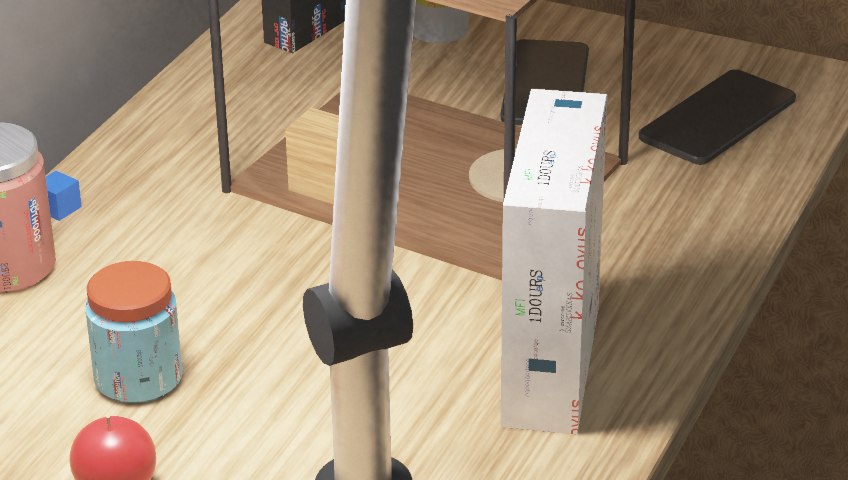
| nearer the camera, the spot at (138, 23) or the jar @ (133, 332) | the jar @ (133, 332) |
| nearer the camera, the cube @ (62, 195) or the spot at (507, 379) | the spot at (507, 379) |
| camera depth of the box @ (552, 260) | 1.58 metres |
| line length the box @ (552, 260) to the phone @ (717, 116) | 0.51 metres |
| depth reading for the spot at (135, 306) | 1.65 metres |
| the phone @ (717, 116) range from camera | 2.04 metres |
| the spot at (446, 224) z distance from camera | 1.90 metres |
